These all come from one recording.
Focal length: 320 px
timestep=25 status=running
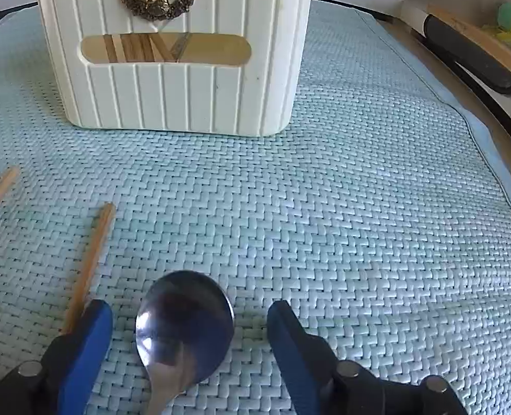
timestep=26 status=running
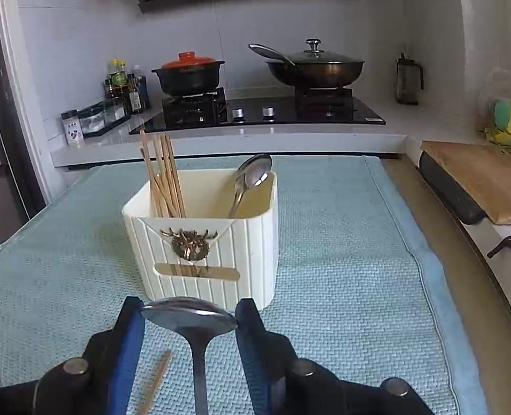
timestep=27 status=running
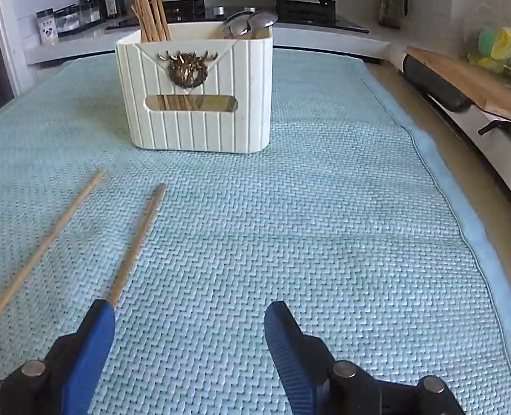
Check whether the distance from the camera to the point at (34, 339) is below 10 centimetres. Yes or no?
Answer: No.
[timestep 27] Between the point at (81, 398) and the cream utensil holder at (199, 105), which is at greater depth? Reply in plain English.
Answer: It would be the cream utensil holder at (199, 105).
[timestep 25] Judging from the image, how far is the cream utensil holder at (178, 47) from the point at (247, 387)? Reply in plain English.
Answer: Around 16.5 centimetres.
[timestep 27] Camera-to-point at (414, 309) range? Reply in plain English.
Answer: About 20.9 centimetres.
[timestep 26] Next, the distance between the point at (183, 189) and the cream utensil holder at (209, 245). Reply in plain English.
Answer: Looks like 13.4 centimetres.
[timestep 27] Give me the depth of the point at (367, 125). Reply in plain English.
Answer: Roughly 41.4 centimetres.
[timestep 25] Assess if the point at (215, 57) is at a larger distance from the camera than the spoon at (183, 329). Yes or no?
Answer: Yes.
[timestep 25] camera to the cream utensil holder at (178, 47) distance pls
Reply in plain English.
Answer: I'd say 15.4 centimetres.
